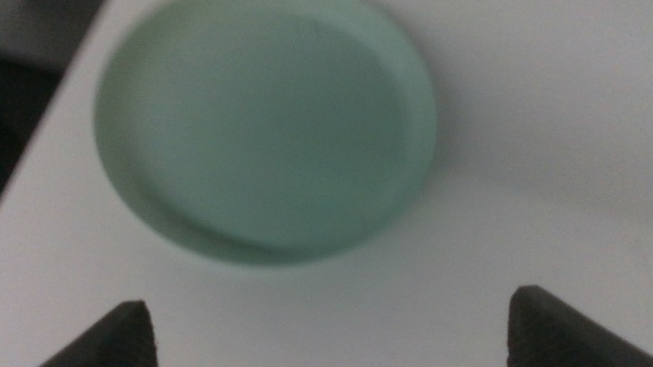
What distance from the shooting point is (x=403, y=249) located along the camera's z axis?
0.32 meters

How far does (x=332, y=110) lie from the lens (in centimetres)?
34.5

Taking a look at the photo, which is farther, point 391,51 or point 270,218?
point 391,51

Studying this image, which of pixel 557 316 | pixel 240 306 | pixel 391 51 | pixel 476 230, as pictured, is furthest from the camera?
pixel 391 51

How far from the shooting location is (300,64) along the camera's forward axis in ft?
1.17

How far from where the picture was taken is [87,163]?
12.33 inches

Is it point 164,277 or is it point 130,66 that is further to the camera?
point 130,66

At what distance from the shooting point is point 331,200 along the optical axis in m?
0.32

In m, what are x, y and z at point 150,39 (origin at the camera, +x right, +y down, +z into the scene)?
(-0.103, -0.085, 0.341)

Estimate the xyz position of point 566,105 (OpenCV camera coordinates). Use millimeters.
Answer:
(151, -49, 370)

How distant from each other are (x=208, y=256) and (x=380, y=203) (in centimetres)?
9.8

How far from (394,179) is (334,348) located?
0.10 metres

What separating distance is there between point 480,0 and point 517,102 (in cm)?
8.1

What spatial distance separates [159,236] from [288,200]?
70 mm

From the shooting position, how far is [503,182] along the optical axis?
1.120 feet

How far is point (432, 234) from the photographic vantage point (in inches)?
12.68

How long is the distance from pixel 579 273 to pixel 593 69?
5.60 inches

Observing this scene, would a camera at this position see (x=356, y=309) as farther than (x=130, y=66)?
No

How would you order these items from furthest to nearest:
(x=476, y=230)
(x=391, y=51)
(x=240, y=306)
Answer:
(x=391, y=51) → (x=476, y=230) → (x=240, y=306)

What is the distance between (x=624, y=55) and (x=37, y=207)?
14.65 inches

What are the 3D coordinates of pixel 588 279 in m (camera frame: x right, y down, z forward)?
(0.143, 0.052, 0.323)

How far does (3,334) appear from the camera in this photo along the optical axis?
274 millimetres

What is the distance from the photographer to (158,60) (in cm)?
34.3
